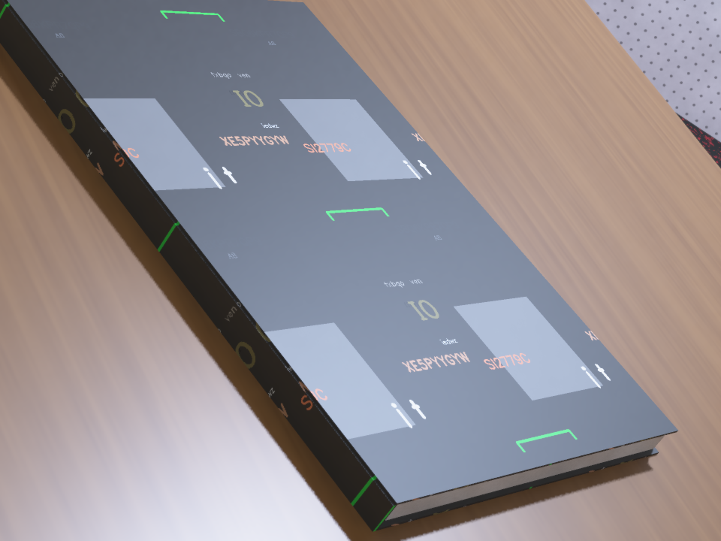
**Question:** how far away is the surface at (359, 463) from the camera in this shot
Reply in plain English.
**Answer:** Close to 22.4 inches.

**Question:** how far away is the surface at (37, 7) from the camera in this shot
Reply in plain English.
**Answer:** Close to 26.2 inches.

**Question:** how far away is the surface at (674, 27) from the camera in this shot
Reply in plain English.
**Answer:** Close to 140.8 inches.

**Question:** how far away is the surface at (414, 239) from the camera in this shot
Reply in plain English.
**Answer:** Close to 27.0 inches.

**Question:** how far away is the surface at (366, 34) from the camera in this shot
Reply in plain English.
**Answer:** Close to 32.7 inches.

**Question:** how far away is the surface at (479, 401) from the camera in this shot
Reply in plain English.
**Answer:** Close to 24.7 inches.

